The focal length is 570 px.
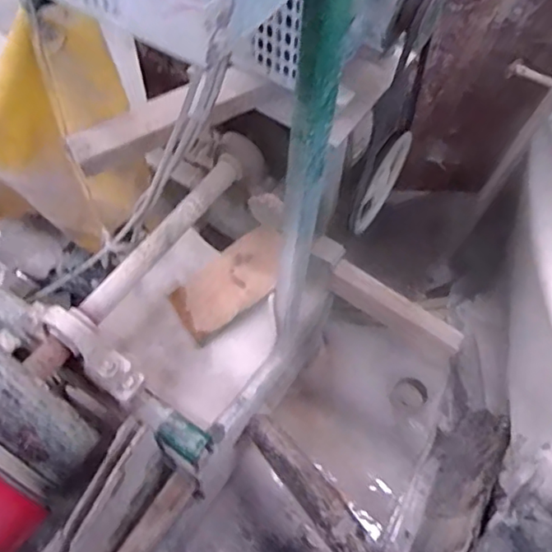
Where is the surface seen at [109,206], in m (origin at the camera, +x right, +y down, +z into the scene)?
(-0.293, -0.123, 0.999)

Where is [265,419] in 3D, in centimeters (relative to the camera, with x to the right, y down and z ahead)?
(-2.1, 28.2, 112.2)

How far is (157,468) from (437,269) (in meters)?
0.970

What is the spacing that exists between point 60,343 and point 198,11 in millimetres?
589

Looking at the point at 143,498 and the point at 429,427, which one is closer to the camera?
the point at 143,498

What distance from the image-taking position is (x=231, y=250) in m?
1.089

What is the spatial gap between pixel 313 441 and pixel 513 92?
100.7cm

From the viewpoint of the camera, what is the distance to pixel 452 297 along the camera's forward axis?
1579mm

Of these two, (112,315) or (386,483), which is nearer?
(112,315)

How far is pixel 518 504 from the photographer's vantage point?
3.048 feet

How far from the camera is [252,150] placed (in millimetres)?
1005

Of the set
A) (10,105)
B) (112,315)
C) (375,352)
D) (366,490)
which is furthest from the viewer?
(375,352)

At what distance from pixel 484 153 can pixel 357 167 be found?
746 mm

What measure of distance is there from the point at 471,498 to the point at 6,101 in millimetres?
1114

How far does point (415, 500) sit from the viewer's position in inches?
51.70

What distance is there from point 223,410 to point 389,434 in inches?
22.13

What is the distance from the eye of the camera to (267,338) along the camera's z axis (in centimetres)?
103.6

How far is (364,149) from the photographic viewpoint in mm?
1026

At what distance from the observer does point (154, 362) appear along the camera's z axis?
40.13 inches

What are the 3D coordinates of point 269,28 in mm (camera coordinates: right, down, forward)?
(-9, -351, 810)

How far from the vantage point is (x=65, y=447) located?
2.316 feet

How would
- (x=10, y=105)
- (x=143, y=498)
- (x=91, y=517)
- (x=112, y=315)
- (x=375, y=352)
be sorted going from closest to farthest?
(x=91, y=517) < (x=10, y=105) < (x=143, y=498) < (x=112, y=315) < (x=375, y=352)
